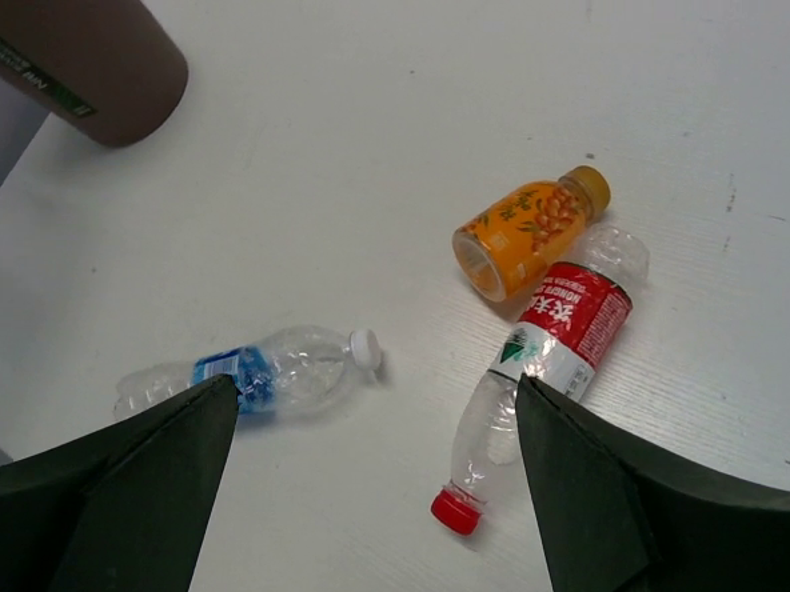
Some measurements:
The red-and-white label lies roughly 21.8 cm from the fingertips.
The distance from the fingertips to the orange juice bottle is 23.5 cm.
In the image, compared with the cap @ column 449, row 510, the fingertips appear higher.
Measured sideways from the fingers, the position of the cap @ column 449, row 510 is 3.9 cm to the right.
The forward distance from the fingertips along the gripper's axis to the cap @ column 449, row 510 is 4.1 cm.
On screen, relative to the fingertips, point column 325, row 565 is lower.
